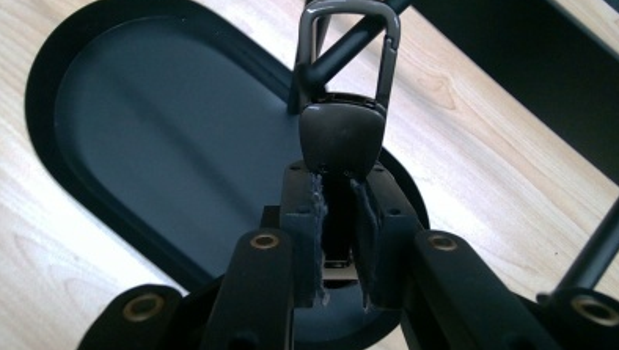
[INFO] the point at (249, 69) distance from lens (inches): 10.1
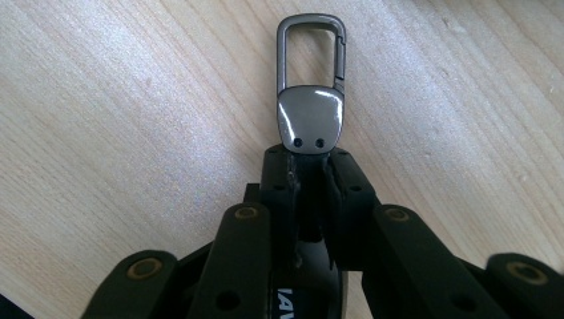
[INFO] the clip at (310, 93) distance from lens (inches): 3.2
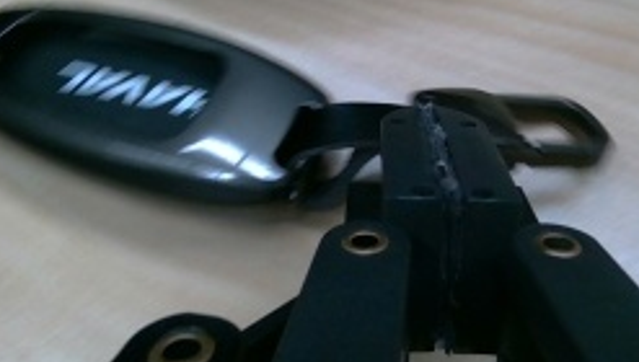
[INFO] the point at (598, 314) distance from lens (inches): 2.3
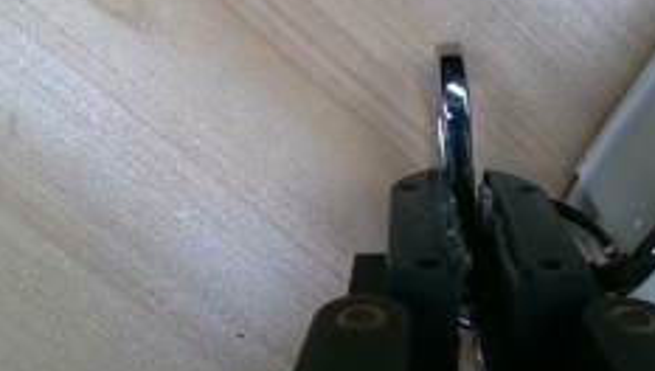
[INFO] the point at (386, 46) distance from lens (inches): 4.3
